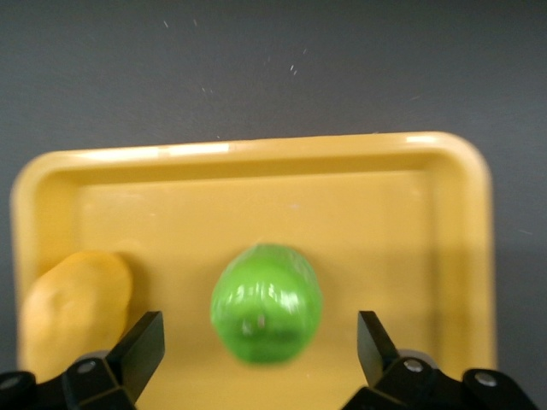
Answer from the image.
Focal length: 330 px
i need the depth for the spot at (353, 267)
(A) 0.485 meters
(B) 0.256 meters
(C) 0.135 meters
B
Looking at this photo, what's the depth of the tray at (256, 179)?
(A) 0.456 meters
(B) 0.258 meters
B
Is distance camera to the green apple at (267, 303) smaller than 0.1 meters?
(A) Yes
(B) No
B
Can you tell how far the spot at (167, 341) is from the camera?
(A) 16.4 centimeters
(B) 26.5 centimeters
B
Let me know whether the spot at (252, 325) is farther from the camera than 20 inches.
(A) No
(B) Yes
A
